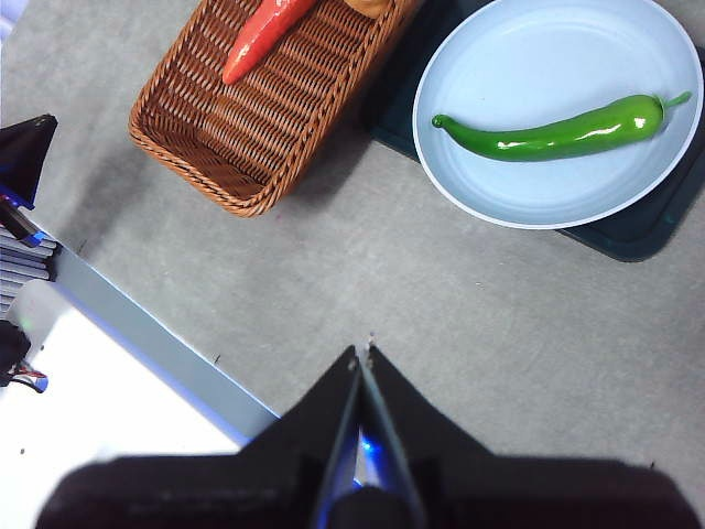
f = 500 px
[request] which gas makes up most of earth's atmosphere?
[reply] nitrogen
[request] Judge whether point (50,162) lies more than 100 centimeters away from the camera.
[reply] No.
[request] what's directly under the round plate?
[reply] a dark tray
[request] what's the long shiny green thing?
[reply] a green pepper
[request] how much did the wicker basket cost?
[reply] can't tell from a photo
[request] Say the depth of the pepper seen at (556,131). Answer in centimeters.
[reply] Approximately 35.0 centimeters.
